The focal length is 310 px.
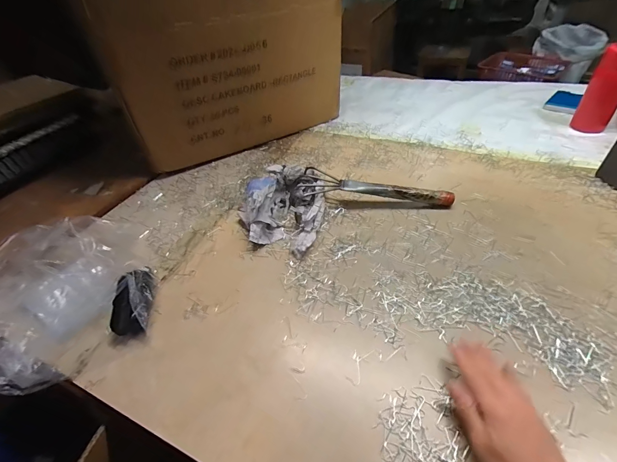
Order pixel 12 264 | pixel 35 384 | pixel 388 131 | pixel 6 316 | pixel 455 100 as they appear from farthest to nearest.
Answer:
1. pixel 455 100
2. pixel 388 131
3. pixel 12 264
4. pixel 6 316
5. pixel 35 384

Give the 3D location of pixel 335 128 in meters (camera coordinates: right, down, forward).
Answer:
(0.072, -0.279, 0.846)

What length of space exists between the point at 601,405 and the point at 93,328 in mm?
633

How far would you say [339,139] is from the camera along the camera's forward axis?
80.7 centimetres

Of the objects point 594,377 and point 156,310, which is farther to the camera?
point 156,310

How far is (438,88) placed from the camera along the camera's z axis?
987mm

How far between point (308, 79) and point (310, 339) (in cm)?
63.4

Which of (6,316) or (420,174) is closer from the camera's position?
(6,316)

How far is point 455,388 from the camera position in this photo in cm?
33.3

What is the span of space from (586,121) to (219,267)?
2.893 feet

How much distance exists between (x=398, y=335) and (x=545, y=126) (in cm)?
69.1

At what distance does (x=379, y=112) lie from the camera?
89.6 centimetres

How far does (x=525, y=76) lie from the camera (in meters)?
1.863

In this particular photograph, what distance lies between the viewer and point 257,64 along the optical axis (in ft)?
2.200

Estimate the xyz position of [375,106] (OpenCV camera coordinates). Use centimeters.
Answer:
(19.8, -36.9, 91.8)

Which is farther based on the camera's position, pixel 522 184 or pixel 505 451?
pixel 522 184

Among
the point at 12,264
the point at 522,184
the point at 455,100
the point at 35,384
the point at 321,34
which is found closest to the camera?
the point at 35,384

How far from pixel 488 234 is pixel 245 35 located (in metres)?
0.589

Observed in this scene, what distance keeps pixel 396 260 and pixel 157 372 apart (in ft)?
1.222

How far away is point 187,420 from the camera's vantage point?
348 millimetres

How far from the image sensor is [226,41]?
60.8 centimetres

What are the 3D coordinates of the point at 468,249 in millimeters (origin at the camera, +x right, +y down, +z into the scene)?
(260, 30, 504)

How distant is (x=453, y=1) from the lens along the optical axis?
76.42 inches
